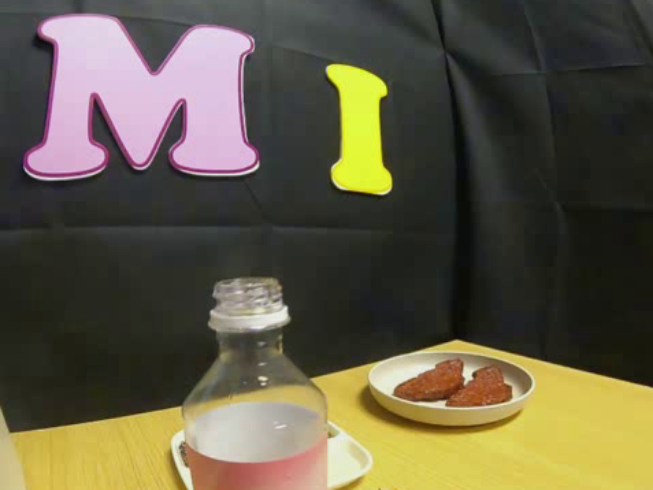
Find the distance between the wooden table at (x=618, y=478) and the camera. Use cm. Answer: 30.1 centimeters
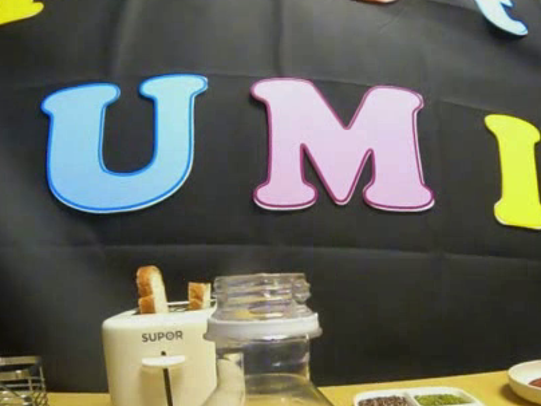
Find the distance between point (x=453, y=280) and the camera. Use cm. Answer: 80.1 centimeters
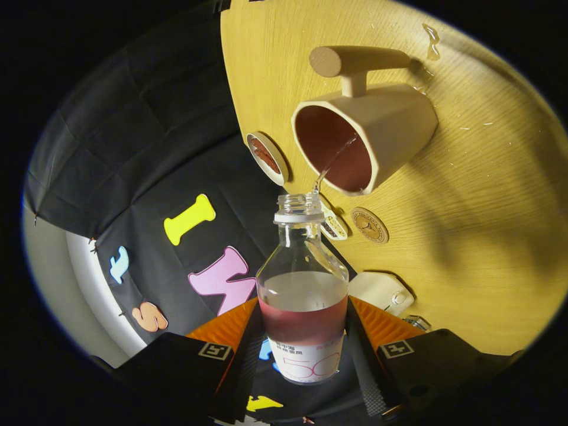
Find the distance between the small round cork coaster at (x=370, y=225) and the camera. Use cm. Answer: 34.8 centimeters
